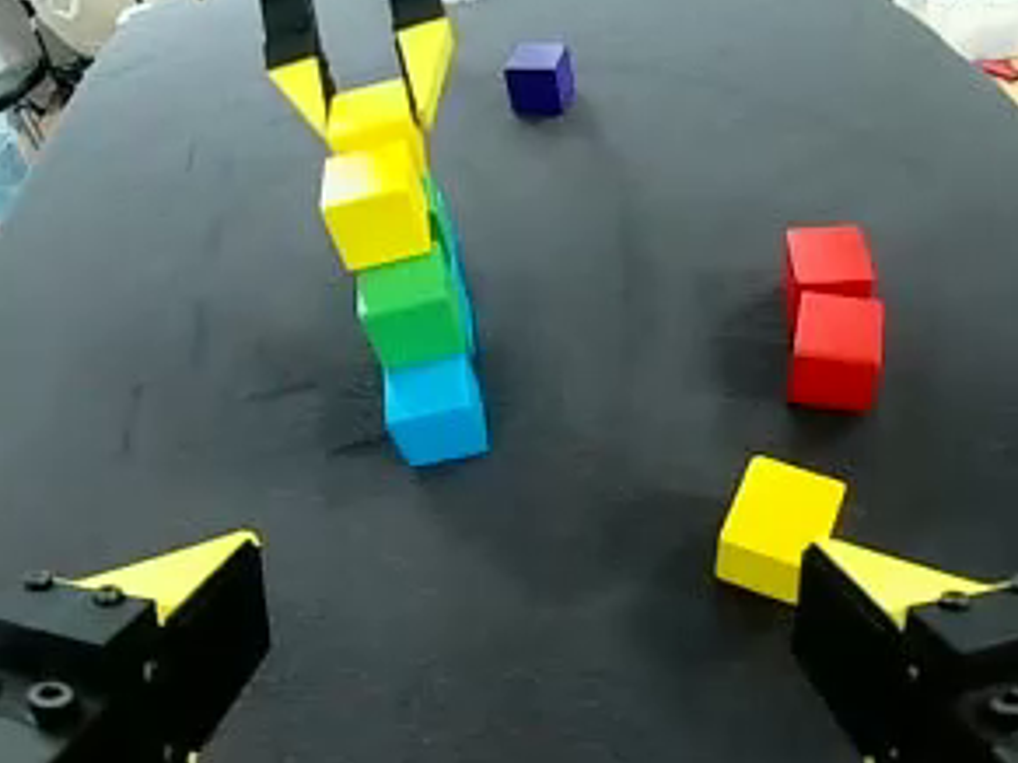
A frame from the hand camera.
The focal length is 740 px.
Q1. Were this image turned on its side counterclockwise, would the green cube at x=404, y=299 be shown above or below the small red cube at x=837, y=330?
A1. below

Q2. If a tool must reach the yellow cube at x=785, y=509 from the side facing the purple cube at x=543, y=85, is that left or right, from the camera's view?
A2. left

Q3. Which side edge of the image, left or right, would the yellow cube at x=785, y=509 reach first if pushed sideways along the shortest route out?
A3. right

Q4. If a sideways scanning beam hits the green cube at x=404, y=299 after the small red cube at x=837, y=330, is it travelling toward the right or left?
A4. left

